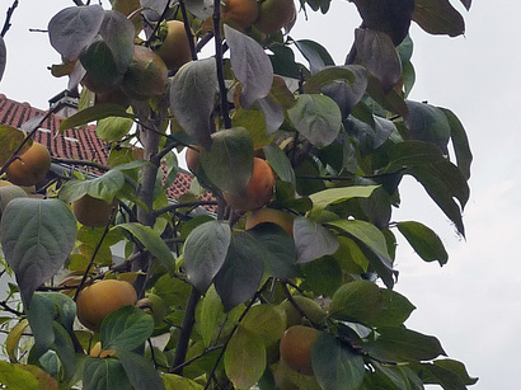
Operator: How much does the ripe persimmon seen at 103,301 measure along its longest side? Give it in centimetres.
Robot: around 7 cm
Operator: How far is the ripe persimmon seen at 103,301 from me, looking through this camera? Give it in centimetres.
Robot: around 154 cm
